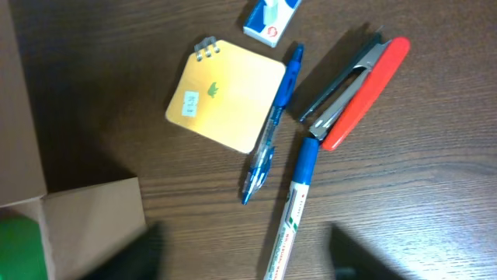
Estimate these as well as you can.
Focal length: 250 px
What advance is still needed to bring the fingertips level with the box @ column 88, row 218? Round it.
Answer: 10 centimeters in the pointing direction.
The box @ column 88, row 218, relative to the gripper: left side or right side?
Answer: Easy: left.
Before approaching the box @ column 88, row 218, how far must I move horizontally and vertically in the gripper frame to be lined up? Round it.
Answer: Go 14 centimeters to the left and 8 centimeters down.
